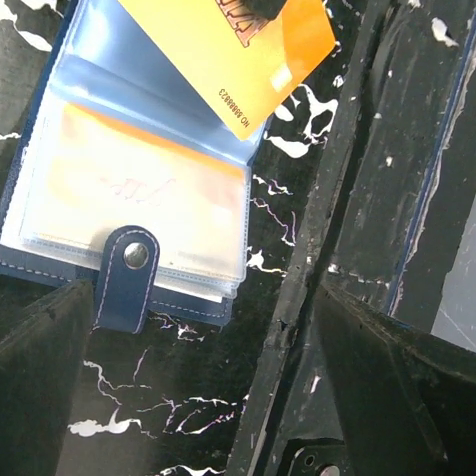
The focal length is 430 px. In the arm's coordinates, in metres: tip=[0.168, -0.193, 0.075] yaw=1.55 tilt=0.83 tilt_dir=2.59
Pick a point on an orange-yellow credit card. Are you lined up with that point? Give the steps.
Orange-yellow credit card: at (243, 56)
Spot straight below the gripper: (171, 275)
Error right in the image ≈ 0.016 m
Error up in the image ≈ 0.078 m
Image right, in the arm's axes = (cos(yaw), sin(yaw)) = (cos(1.55), sin(1.55)) = (0.021, 1.000)
Image up, in the arm's axes = (-sin(yaw), cos(yaw)) = (-1.000, 0.021)
Move = error right × image right + error up × image up = 0.016 × (0.021, 1.000) + 0.078 × (-1.000, 0.021) = (-0.078, 0.018) m
Goal = tip + move = (0.168, -0.193) + (-0.078, 0.018) = (0.090, -0.175) m
Distance to move = √((-0.078)² + 0.018²) = 0.080 m
Lined up (within 0.02 m)? 0.080 ≥ 0.02, so no
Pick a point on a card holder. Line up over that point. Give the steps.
Card holder: at (188, 293)
Spot straight below the gripper: (171, 275)
Error right in the image ≈ 0.008 m
Error up in the image ≈ -0.009 m
Image right, in the arm's axes = (cos(yaw), sin(yaw)) = (cos(1.55), sin(1.55)) = (0.021, 1.000)
Image up, in the arm's axes = (-sin(yaw), cos(yaw)) = (-1.000, 0.021)
Move = error right × image right + error up × image up = 0.008 × (0.021, 1.000) + (-0.009) × (-1.000, 0.021) = (0.009, 0.008) m
Goal = tip + move = (0.168, -0.193) + (0.009, 0.008) = (0.177, -0.185) m
Distance to move = √(0.009² + 0.008²) = 0.012 m
Lined up to begin with (within 0.02 m)? 0.012 < 0.02, so yes
